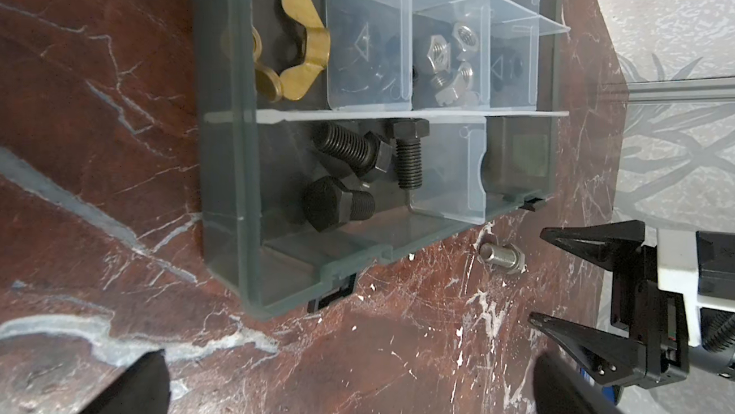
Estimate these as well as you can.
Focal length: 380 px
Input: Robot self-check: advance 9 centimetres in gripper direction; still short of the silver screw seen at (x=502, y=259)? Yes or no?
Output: Yes.
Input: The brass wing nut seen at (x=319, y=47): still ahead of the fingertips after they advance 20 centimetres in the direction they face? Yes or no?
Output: No.
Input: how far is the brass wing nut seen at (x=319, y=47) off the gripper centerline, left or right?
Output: Left by 1.5 centimetres.
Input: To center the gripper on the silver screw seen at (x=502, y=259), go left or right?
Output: Right.
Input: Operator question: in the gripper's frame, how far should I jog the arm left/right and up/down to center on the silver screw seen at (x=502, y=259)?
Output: Right by 13.7 centimetres, then down by 14.7 centimetres.
